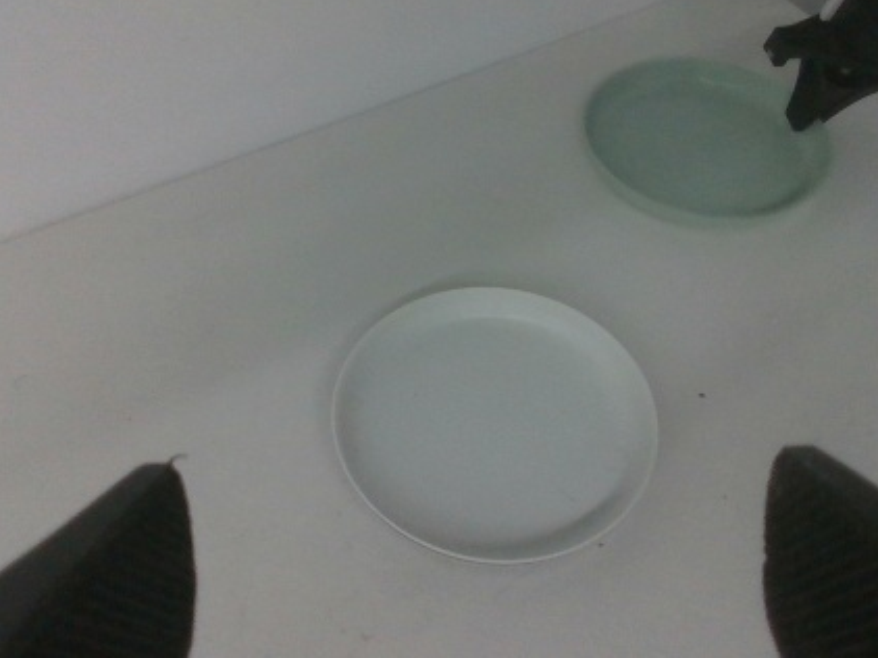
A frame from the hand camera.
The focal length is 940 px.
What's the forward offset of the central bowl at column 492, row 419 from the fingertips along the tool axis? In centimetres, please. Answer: 39.0cm more.
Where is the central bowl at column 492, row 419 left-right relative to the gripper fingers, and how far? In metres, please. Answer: About 0.023m right, I think.
